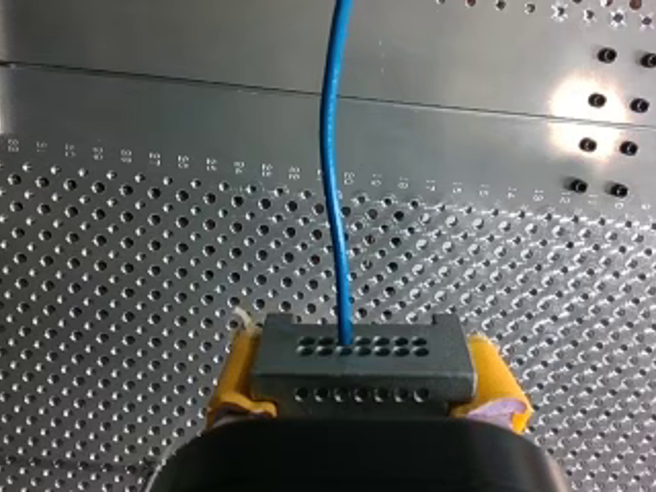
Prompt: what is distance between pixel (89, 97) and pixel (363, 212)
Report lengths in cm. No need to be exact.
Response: 21

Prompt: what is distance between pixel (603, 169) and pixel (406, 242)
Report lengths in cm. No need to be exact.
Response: 15

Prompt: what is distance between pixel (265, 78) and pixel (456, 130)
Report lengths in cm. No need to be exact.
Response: 14

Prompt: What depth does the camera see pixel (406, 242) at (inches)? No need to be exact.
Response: 18

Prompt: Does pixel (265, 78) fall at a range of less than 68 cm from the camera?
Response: yes

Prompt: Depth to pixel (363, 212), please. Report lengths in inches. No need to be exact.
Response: 18

